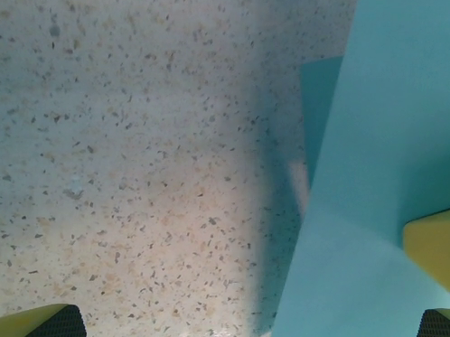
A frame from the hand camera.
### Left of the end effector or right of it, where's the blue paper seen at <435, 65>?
Right, no doubt.

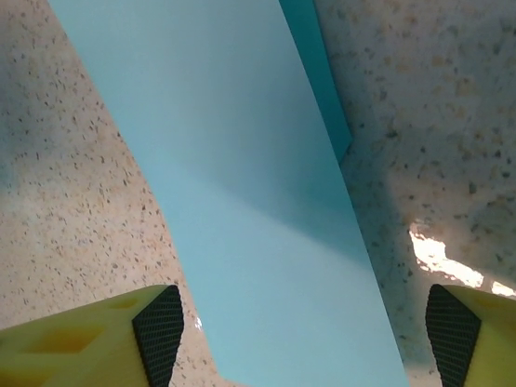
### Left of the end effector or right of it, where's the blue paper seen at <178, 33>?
Left, no doubt.

